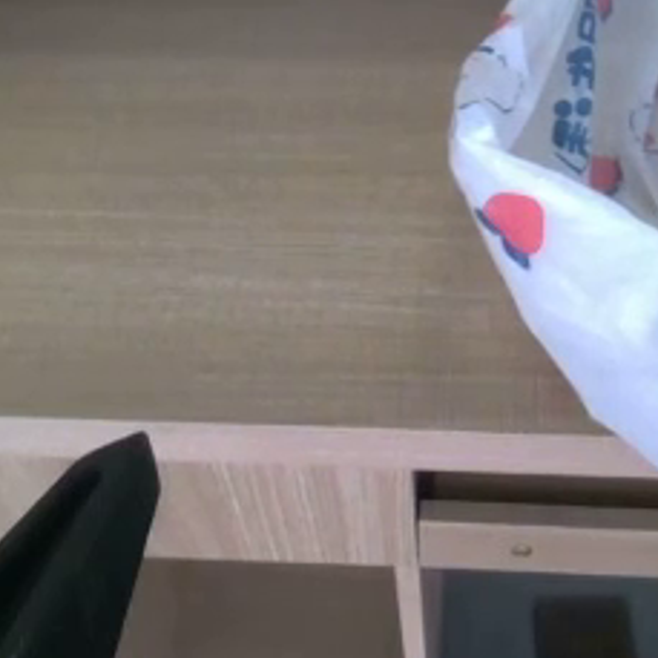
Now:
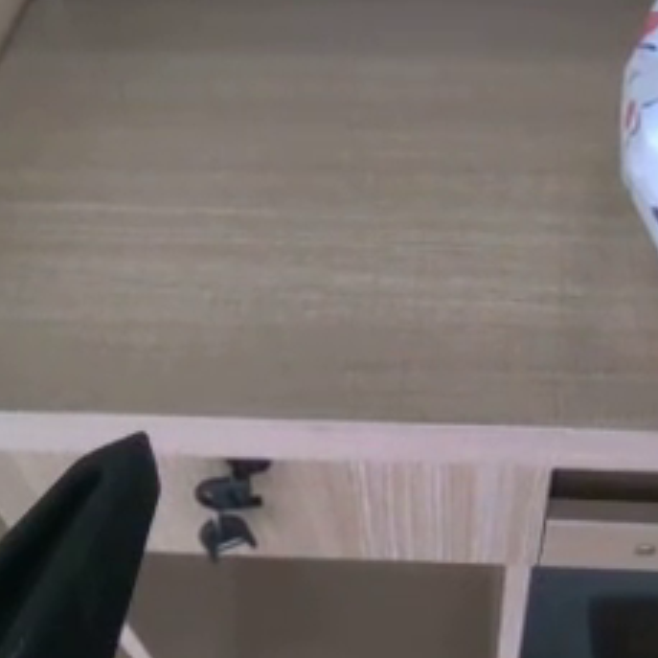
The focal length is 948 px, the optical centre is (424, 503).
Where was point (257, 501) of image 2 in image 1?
hidden
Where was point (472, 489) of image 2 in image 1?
[337, 491]
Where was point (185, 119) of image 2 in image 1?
[65, 122]
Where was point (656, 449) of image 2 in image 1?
[500, 450]
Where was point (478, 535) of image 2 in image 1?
[353, 537]
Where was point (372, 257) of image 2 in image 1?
[235, 259]
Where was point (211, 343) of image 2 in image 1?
[66, 345]
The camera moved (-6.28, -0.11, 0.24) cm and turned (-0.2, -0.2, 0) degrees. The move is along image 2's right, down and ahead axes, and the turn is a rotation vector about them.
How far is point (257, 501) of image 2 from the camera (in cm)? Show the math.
Same point in image 1: hidden, so can't triangulate
Depth by eye ≈ 43.6 cm
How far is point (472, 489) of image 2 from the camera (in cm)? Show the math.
Same point in image 1: (337, 491)
Lens distortion: small
With the camera's turn undone = (337, 491) rotated by (0.2, 0.2, 0) degrees = (340, 488)
Parallax in x = 340 - 472 = -132 px
Pixels from centre = 340 - 424 = -84 px
Depth = (focal length * move right - pixels from centre * move ahead) / parallax = (948 * (-6.28) - (-84) * 0.24) / (-132) = (-5953.44 - (-20.16)) / (-132) = -5933.28 / (-132) = 44.9 cm
